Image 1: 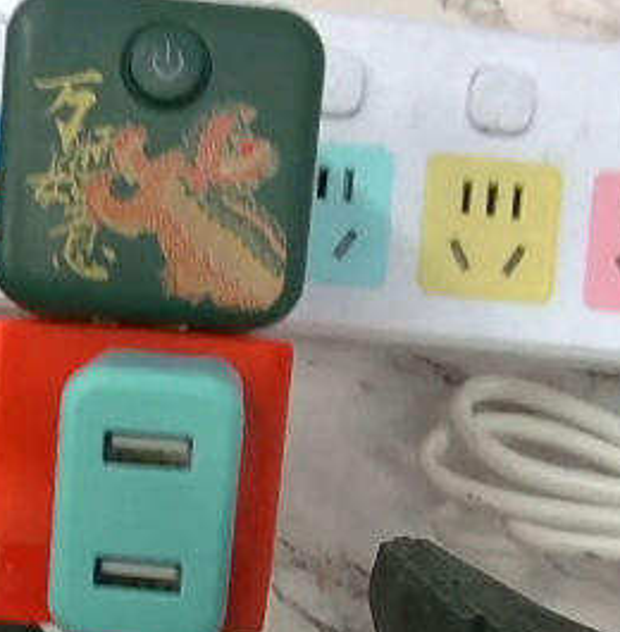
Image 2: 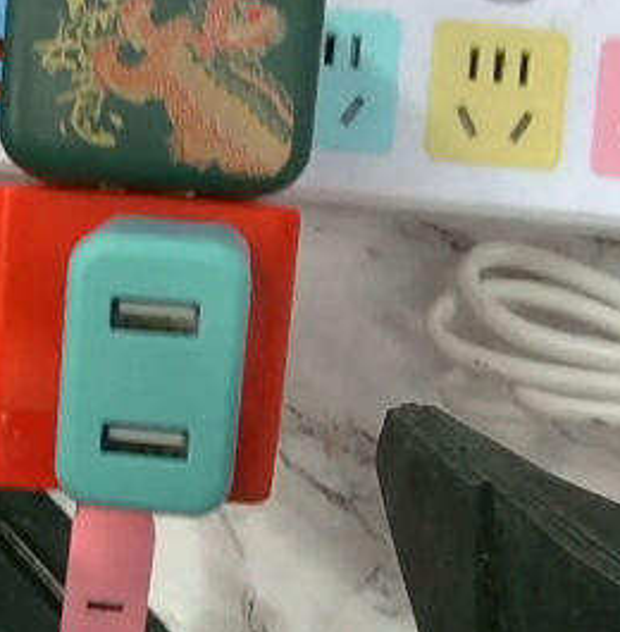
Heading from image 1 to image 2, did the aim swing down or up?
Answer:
down
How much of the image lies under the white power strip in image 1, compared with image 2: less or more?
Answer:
less
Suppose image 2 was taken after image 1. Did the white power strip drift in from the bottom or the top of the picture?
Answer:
the bottom
